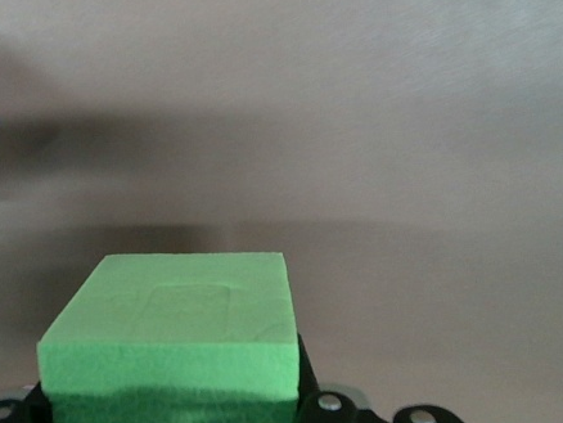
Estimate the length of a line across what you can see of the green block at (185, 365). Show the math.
Actual size ≈ 6.0 cm
Edges: (40, 365), (298, 365)
Size in pixels = 298 - 40 = 258 px
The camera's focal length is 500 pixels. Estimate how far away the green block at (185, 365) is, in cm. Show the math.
Depth = focal length × actual size / size in pixels = 500 × 6.0 / 258 = 11.6 cm
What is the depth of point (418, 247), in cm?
22.7
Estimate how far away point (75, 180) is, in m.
0.243
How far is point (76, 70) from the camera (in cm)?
23.3
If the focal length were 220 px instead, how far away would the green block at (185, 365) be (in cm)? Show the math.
Depth = focal length × actual size / size in pixels = 220 × 6.0 / 258 = 5.1 cm
